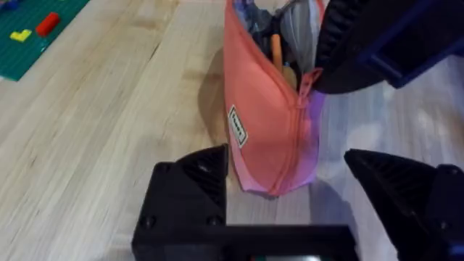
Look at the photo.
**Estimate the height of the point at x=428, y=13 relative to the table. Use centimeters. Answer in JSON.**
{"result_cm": 18.8}

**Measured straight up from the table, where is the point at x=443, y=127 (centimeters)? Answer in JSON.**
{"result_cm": 0.0}

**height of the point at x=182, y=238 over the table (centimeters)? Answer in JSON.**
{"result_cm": 16.0}

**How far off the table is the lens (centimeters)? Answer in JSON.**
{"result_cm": 25.5}

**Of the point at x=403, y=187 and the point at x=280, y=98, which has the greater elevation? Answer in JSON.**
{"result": "point at x=403, y=187"}

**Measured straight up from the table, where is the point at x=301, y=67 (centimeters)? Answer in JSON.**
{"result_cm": 4.6}

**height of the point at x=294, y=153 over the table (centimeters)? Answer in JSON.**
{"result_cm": 7.6}

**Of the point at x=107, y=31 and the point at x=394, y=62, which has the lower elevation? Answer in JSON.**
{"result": "point at x=107, y=31"}

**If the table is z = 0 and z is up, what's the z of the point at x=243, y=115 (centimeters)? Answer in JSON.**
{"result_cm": 6.5}

